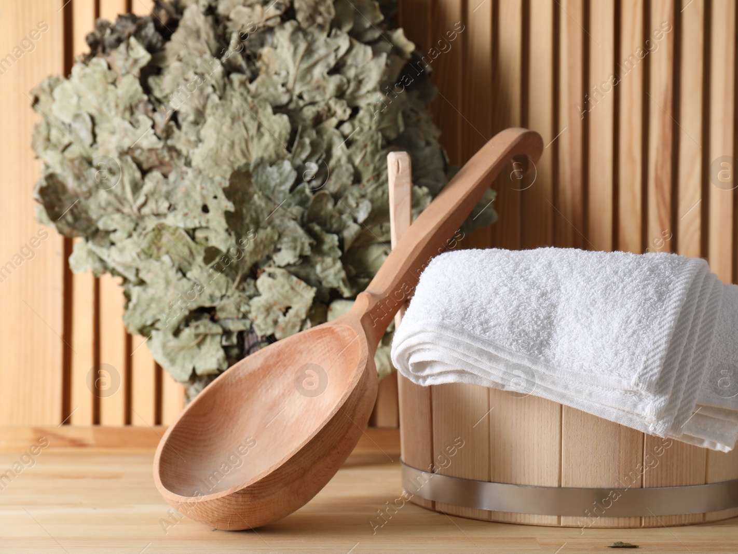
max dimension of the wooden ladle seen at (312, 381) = 0.370 metres
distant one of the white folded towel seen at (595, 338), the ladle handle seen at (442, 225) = the ladle handle
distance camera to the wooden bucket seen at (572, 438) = 0.708 metres
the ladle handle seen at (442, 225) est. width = 0.033 metres
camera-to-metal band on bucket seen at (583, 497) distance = 0.712 metres
